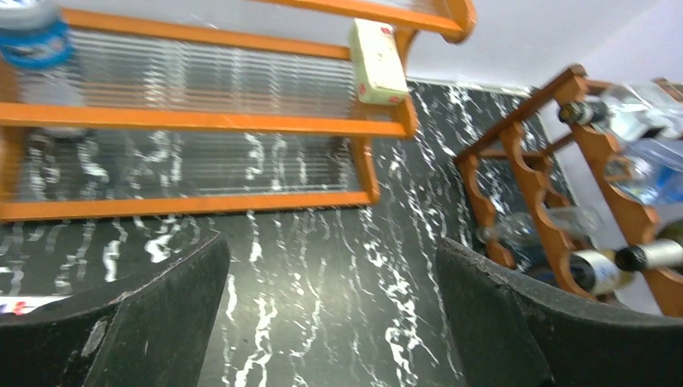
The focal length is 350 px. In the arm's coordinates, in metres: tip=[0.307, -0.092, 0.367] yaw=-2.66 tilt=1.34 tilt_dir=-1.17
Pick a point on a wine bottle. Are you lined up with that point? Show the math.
Wine bottle: pixel (658, 254)
Spot straight below the gripper: (235, 322)
Gap right in the image: about 0.406 m
Gap up in the image: about 0.060 m
Image right, in the arm's axes = (cos(yaw), sin(yaw)) = (cos(-2.66), sin(-2.66)) = (-0.886, -0.463)
Image up, in the arm's axes = (-sin(yaw), cos(yaw)) = (0.463, -0.886)
Move = gap right * image right + gap up * image up = 0.406 * (-0.886, -0.463) + 0.060 * (0.463, -0.886) = (-0.332, -0.241) m
New position = tip + move = (0.307, -0.092) + (-0.332, -0.241) = (-0.025, -0.333) m
Distance to move = sqrt((-0.332)^2 + (-0.241)^2) = 0.410 m
Lined up (within 0.02 m)? 0.410 >= 0.02, so no
